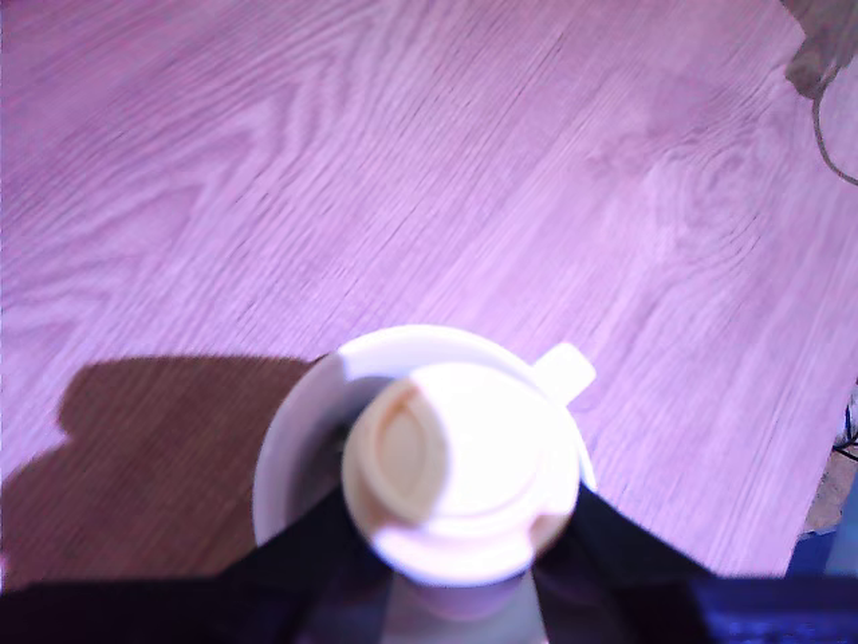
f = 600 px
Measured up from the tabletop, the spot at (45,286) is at 0 cm.
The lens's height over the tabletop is 22 cm.
